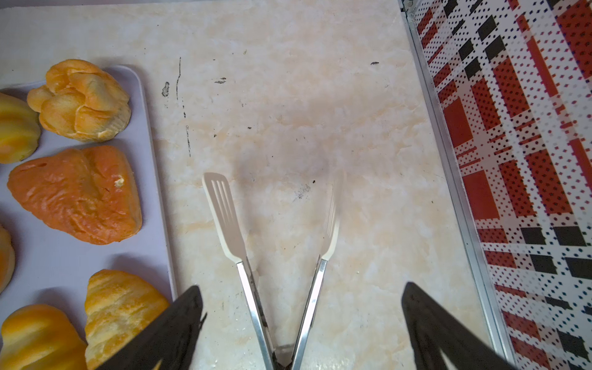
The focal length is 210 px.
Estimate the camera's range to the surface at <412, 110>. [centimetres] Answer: 30.5 centimetres or so.
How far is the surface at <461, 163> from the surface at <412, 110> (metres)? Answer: I'd say 0.123 metres.
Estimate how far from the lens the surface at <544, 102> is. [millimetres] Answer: Maybe 226 millimetres.
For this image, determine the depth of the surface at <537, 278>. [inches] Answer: Roughly 9.8 inches from the viewpoint.
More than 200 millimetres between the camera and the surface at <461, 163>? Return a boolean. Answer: True
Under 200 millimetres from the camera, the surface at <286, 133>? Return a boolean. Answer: False
